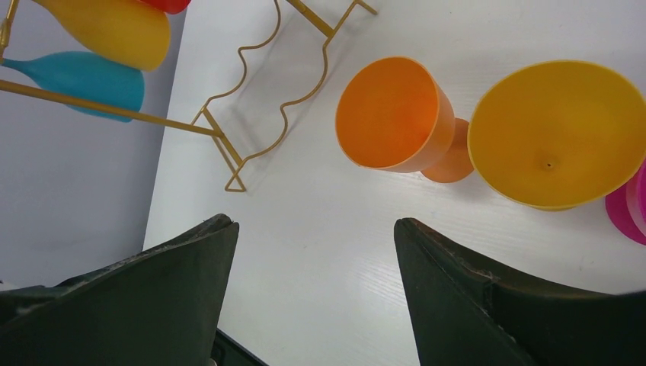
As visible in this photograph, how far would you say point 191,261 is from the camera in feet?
0.322

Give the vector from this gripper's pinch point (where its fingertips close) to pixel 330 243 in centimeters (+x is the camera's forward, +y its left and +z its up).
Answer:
(30.2, -1.7, -6.7)

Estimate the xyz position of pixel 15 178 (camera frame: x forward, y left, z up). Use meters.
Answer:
(0.589, 0.553, 0.005)

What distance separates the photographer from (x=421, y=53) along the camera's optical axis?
400mm

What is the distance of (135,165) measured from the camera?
0.753 meters

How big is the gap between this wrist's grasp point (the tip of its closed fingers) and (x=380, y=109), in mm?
169

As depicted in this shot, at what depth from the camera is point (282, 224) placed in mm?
506

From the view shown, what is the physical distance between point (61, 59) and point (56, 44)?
1.047 ft

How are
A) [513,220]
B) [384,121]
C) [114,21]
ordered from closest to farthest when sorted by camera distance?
[384,121] < [513,220] < [114,21]

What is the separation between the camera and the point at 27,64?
344mm

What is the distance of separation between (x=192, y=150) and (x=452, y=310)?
0.656 meters

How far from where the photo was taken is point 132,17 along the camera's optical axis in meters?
0.366

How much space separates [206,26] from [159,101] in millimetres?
216

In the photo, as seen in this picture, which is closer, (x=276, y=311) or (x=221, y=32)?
(x=276, y=311)

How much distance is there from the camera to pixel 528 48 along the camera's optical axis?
0.333m

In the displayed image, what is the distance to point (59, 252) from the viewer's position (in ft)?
2.186

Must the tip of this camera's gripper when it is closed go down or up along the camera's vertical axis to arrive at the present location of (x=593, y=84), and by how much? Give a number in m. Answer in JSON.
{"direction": "up", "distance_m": 0.073}

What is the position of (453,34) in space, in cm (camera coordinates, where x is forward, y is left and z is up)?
(37.9, -15.5, 17.0)

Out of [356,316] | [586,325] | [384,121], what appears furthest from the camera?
[356,316]

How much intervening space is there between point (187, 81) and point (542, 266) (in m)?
0.693

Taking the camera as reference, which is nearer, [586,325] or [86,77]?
[586,325]

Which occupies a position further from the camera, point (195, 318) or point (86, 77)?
point (86, 77)

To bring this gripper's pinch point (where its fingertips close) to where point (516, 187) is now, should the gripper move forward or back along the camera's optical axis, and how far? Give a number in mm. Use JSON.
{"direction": "forward", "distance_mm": 77}

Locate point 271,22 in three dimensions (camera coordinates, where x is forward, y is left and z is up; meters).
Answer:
(0.560, 0.084, 0.272)

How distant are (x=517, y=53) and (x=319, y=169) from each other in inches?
10.74

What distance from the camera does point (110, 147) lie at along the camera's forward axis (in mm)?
704

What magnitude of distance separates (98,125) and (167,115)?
13.6 centimetres
